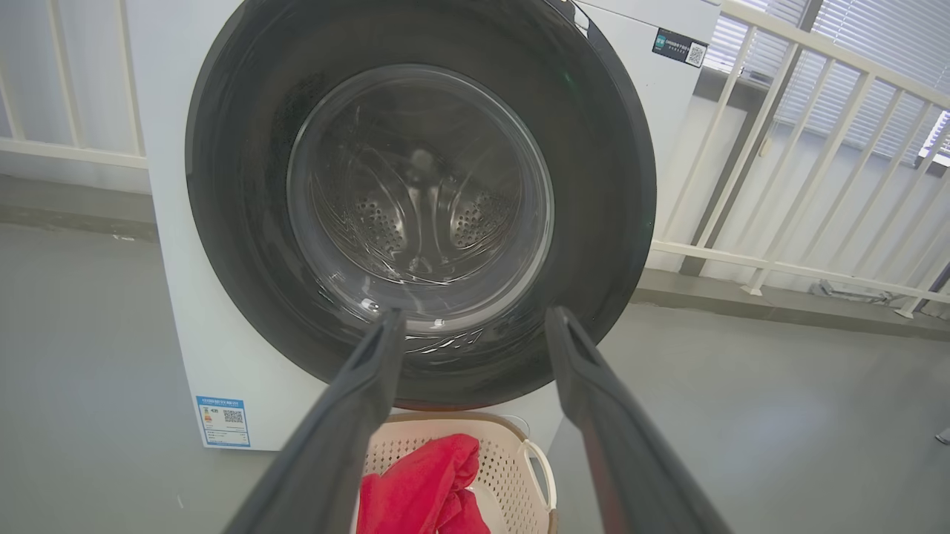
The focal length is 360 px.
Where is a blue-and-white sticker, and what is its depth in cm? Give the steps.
Location: (219, 410)
Edge pixels: (202, 424), (245, 418)
Size in pixels = sqrt((245 - 202)^2 + (424 - 418)^2) = 43 px
Real size ≈ 7.1 cm
Distance from the camera = focal length * real size / size in pixels = 360 * 7.1 / 43 = 59.4 cm
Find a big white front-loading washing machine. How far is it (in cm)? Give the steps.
Location: (404, 145)
Edge pixels: (158, 225), (652, 225)
Size in pixels = 652 - 158 = 494 px
Real size ≈ 56.3 cm
Distance from the camera = focal length * real size / size in pixels = 360 * 56.3 / 494 = 41.0 cm
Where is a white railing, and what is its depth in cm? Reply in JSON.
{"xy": [767, 262], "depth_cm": 170.6}
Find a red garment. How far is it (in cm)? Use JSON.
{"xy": [417, 499], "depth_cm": 48.3}
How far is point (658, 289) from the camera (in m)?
1.579
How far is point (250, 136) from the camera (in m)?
0.368
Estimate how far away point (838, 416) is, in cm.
107.3
